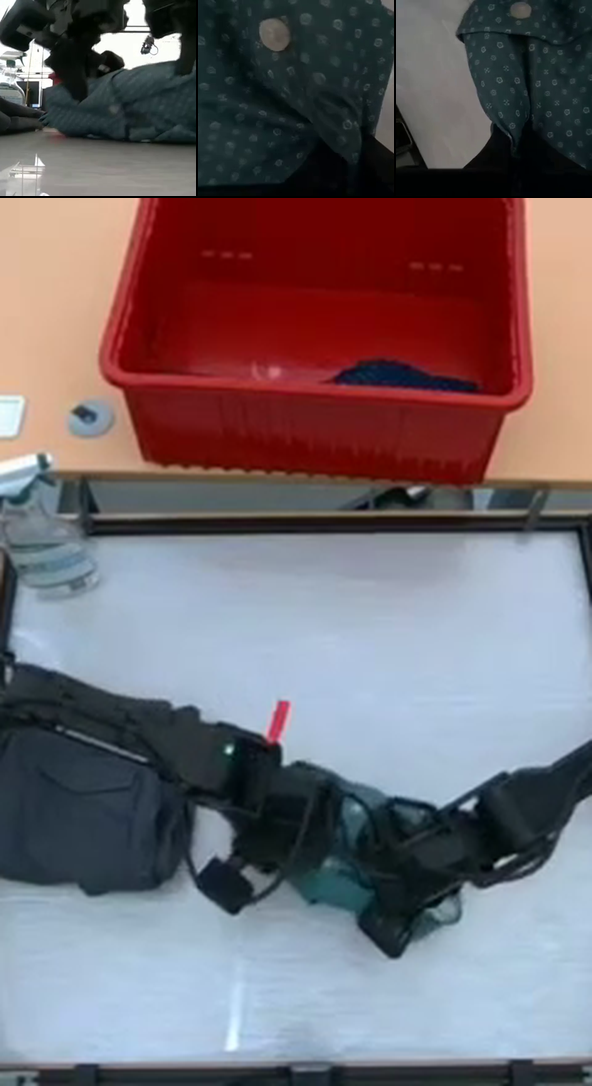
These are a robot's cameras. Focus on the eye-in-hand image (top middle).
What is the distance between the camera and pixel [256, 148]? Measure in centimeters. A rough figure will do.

15 centimeters

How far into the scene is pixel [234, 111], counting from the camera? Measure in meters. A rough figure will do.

0.15 meters

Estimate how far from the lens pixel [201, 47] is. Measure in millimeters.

146 millimeters

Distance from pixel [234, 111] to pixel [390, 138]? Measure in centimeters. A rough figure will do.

10 centimeters

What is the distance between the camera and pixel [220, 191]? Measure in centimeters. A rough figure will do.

4 centimeters

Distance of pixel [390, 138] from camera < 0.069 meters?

Nope

